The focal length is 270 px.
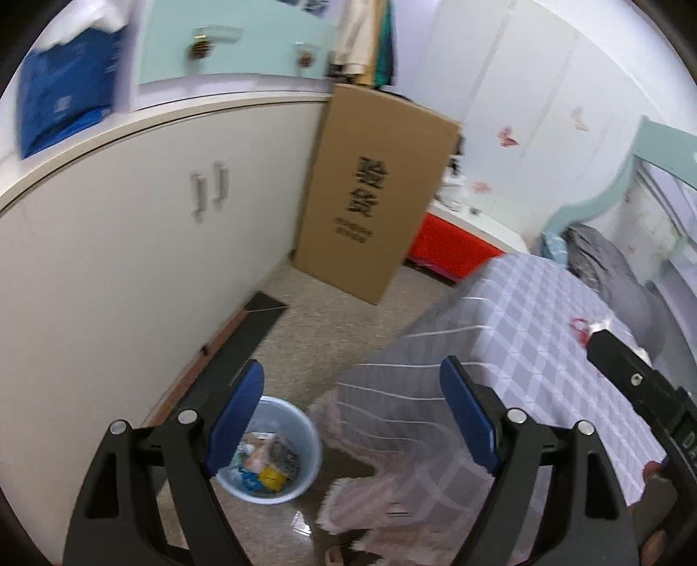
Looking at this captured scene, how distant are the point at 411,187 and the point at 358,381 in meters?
0.684

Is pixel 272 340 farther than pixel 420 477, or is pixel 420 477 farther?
pixel 272 340

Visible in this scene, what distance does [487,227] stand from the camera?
128.0cm

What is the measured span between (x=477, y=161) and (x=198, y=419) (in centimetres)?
162.3

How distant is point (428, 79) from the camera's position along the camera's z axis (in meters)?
1.062

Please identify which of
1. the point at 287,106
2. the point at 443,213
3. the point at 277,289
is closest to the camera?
the point at 287,106

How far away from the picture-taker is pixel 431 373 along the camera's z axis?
0.257 metres

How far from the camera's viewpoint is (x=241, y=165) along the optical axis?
568mm

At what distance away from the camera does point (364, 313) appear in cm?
116.7

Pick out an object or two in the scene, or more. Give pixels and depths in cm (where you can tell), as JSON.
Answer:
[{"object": "tall cardboard box", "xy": [375, 209], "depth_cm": 93.8}, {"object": "long cream cabinet", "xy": [131, 240], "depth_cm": 35.3}, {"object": "red box", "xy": [449, 248], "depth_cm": 131.2}, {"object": "pale blue bin", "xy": [301, 475]}]

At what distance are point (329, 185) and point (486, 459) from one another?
0.979 metres

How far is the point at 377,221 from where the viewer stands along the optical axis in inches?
37.99

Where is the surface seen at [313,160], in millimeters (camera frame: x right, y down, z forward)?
(-138, -495, 922)

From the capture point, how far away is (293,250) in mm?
1230

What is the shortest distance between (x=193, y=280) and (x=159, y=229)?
20.8 centimetres

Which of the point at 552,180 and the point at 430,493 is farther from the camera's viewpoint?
the point at 552,180

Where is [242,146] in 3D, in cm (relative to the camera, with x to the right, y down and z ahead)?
(-25.4, -34.0, 52.9)

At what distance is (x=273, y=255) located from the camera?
102.9 cm
